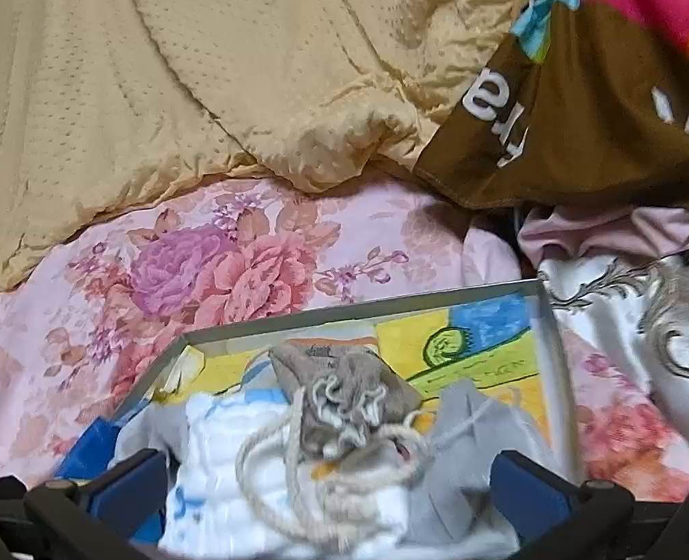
A straight line from the white cloth @ x=221, y=473 to the brown multicoloured garment @ x=631, y=63 would be 41 cm long.
Of the brown multicoloured garment @ x=631, y=63 and the spot at pixel x=392, y=552, the shallower in depth is the spot at pixel x=392, y=552.
Taking depth into account, the box @ x=357, y=312 and the beige drawstring pouch @ x=344, y=405 are 22 cm apart.
Measured in 3D, the distance from the spot at pixel x=63, y=26 to the spot at pixel x=563, y=10 is 80 cm.
